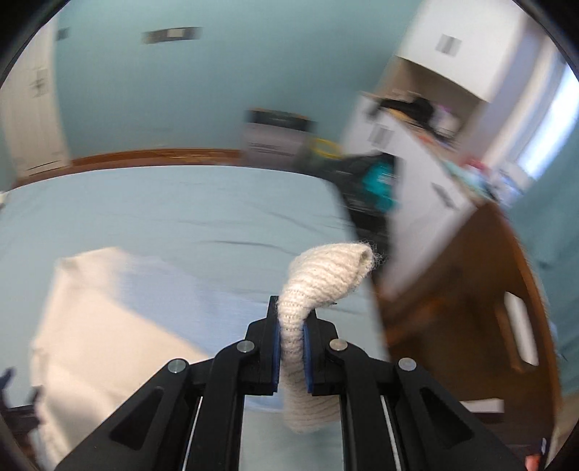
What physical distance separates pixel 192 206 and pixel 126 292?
337 mm

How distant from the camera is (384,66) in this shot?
3.487 ft

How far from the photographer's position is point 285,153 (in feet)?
5.06

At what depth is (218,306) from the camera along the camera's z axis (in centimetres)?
51.1

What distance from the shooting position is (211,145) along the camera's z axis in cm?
149.5

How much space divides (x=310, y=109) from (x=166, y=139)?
108.7 centimetres

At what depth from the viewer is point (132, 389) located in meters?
0.33

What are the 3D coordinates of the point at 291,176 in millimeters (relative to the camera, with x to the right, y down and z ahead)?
(4, -283, 880)

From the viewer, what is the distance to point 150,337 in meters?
0.41

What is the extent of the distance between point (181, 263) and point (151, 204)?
24.4 cm

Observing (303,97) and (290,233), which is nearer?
(290,233)

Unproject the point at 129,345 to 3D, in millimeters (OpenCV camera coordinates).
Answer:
(-373, 227, 378)

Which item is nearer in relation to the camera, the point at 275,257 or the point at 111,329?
the point at 111,329

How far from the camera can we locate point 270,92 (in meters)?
1.23

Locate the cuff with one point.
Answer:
[326, 279]

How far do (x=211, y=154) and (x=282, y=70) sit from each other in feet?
2.69

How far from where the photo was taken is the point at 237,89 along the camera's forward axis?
116.8 centimetres

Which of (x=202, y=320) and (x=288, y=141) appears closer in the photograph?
(x=202, y=320)
